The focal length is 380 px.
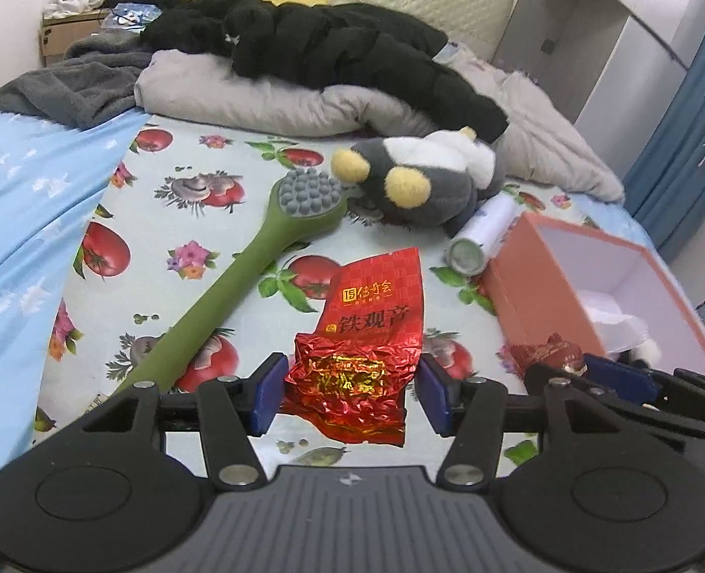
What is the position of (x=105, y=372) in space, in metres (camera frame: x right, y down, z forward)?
(-0.218, 0.078, 0.280)

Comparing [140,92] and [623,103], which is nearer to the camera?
[140,92]

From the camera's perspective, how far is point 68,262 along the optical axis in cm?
33.6

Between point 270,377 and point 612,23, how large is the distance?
7.538 feet

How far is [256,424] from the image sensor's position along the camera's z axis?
0.095m

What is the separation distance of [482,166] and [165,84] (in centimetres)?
58.9

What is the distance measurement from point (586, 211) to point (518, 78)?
2.193ft

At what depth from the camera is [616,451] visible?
0.056 metres

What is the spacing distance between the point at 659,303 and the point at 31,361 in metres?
0.829

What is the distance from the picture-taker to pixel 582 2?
143.0 centimetres

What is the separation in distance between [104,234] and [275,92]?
0.436 meters

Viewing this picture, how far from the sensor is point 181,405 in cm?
8.9

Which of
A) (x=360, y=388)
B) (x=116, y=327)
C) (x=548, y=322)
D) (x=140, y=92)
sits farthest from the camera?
(x=140, y=92)

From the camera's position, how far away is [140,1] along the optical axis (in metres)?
1.123

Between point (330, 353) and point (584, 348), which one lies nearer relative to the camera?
point (330, 353)

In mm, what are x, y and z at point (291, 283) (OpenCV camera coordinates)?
(-68, -3, 423)

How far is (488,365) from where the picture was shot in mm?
414

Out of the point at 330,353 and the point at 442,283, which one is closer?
the point at 330,353

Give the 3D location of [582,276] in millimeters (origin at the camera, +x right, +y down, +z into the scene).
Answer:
(376, -13, 544)

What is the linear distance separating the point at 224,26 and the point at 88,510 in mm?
836

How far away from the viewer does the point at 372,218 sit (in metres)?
0.546

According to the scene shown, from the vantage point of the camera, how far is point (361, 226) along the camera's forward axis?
525 millimetres

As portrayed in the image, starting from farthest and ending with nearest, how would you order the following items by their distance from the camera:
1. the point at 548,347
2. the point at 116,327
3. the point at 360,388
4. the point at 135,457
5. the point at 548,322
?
the point at 548,322 → the point at 116,327 → the point at 548,347 → the point at 360,388 → the point at 135,457
